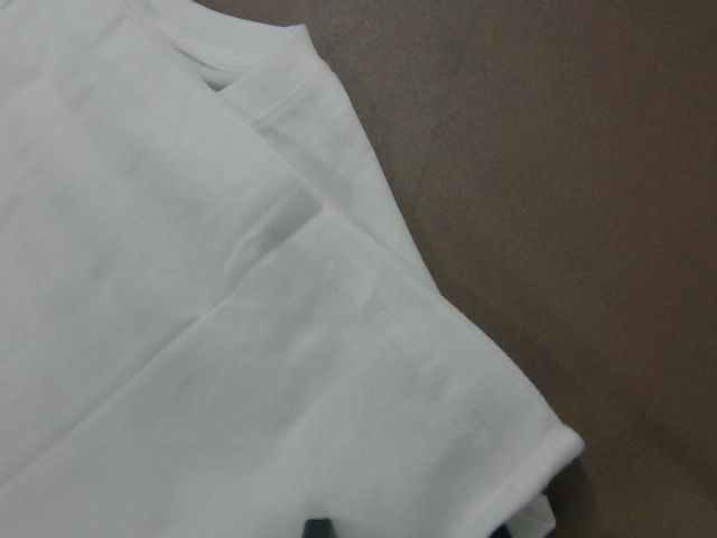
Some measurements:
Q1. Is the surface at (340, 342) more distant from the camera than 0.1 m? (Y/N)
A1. Y

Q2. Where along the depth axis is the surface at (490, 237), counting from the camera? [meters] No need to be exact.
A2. roughly 0.18 m

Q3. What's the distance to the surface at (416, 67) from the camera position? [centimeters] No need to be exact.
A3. roughly 21 cm

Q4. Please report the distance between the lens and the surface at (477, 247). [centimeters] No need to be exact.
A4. roughly 18 cm

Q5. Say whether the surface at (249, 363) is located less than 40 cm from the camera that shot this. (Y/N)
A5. Y

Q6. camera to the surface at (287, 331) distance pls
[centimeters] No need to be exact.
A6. roughly 18 cm

